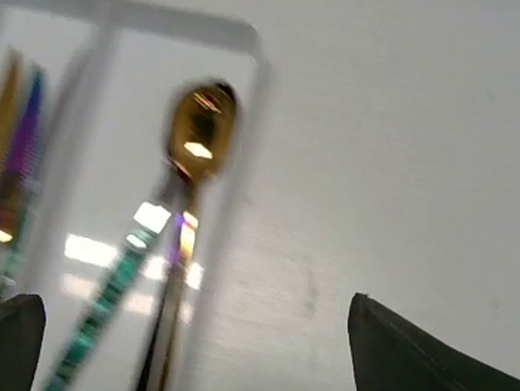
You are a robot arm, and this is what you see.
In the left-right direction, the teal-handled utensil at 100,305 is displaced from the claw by 6.4 centimeters to the left.
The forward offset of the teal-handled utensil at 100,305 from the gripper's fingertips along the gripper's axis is 10.7 centimeters.
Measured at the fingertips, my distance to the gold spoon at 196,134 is 21.1 centimeters.
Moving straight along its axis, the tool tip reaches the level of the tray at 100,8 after 26.9 centimeters.
